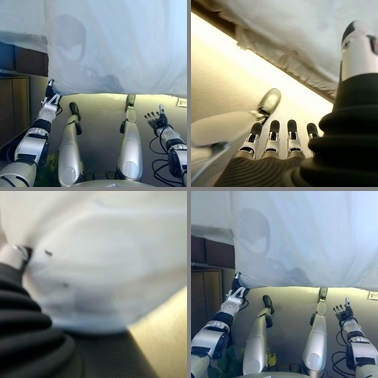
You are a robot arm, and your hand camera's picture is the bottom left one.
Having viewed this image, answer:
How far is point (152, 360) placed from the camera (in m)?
0.403

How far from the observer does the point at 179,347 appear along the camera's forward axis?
0.401 metres

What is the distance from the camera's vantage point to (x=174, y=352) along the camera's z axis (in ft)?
1.311

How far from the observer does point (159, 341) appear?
1.343 feet

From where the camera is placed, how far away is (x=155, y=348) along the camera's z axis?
0.407 m
